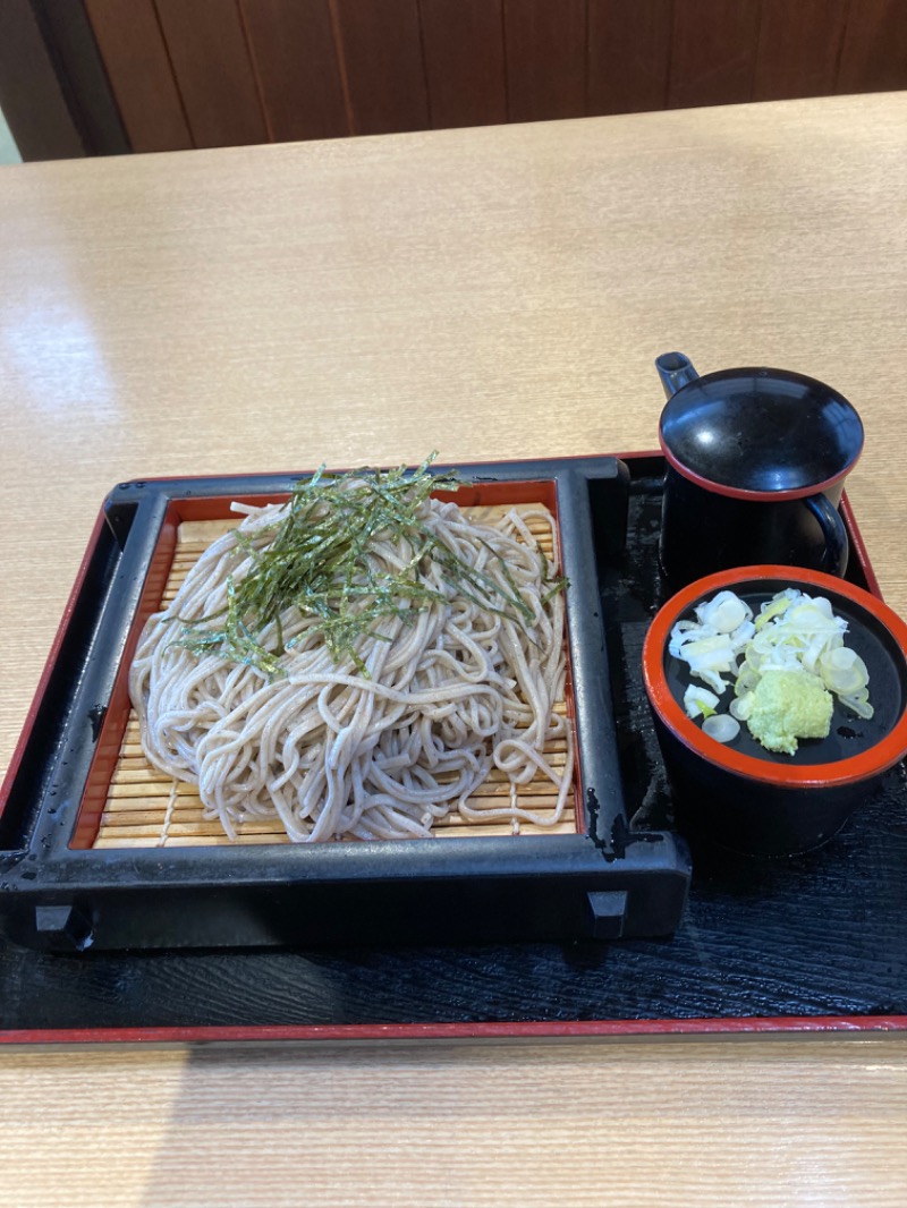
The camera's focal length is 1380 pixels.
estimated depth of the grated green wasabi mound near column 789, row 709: 487 mm
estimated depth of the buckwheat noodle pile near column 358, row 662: 549 mm
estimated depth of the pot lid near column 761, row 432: 558 mm
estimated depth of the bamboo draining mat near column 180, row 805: 555 mm
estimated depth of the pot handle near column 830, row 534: 554 mm
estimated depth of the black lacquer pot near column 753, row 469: 552 mm
